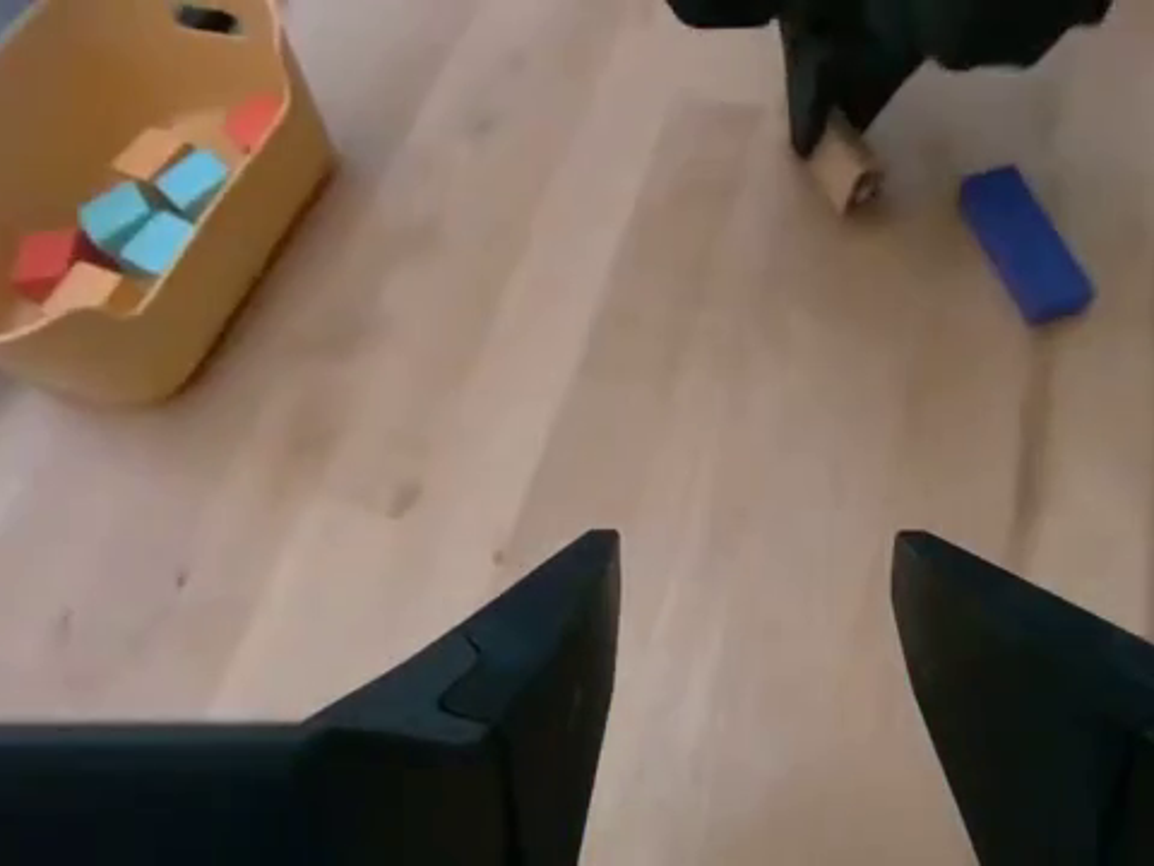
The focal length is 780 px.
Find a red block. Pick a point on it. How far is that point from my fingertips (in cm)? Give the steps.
Where the fingertips would meet: pixel (752, 578), depth ≈ 11.0 cm
Red block: pixel (51, 251), depth ≈ 37.3 cm
Ahead = object depth - fingertip depth = 37.3 - 11.0 = 26.3 cm
Right of the fingertips ≈ -31.4 cm
Down from the fingertips ≈ -11.1 cm
Total distance = sqrt(ahead^2 + right^2 + down^2) = sqrt(26.3^2 + (-31.4)^2 + (-11.1)^2) = 42.4 cm
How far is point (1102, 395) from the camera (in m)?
0.309
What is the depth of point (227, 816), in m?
0.035
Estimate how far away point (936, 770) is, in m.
0.259
